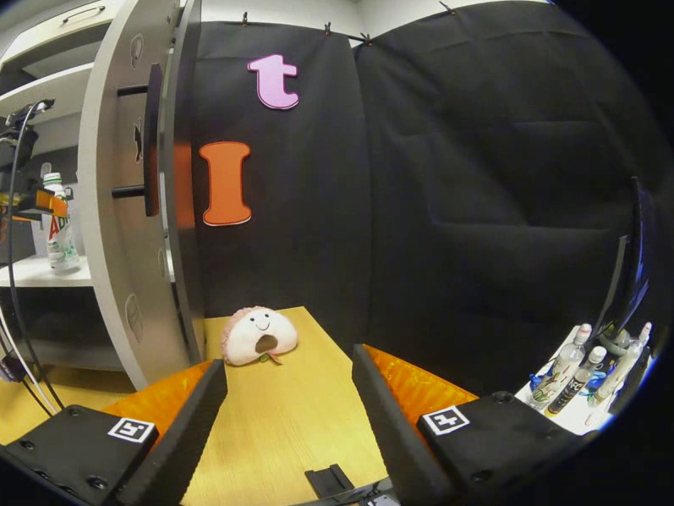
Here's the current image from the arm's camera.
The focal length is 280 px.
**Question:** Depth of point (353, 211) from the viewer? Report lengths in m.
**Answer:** 1.040 m

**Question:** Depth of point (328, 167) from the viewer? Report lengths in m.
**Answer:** 0.959 m

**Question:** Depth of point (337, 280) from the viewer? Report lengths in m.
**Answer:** 1.074 m

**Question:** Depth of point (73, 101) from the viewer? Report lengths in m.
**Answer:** 0.305 m

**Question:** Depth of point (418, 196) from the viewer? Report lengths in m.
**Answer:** 0.936 m

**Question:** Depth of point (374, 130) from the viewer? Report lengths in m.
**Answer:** 0.987 m

